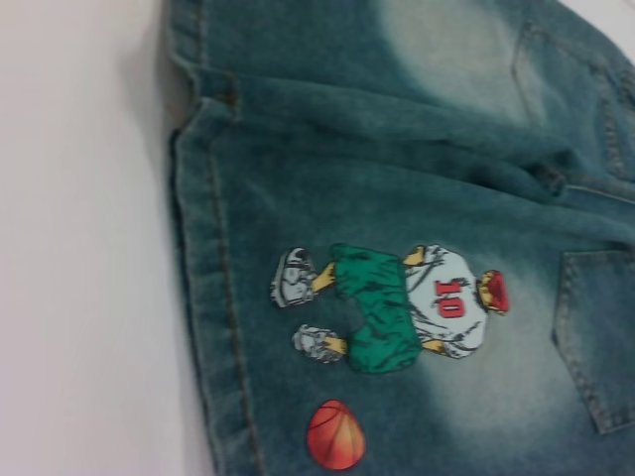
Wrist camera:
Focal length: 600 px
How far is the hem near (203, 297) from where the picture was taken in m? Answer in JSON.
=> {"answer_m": 0.229}
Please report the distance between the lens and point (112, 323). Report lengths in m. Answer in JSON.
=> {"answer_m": 0.207}
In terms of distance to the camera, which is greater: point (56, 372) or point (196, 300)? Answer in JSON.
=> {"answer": "point (196, 300)"}
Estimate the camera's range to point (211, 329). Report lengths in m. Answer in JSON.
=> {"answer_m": 0.228}
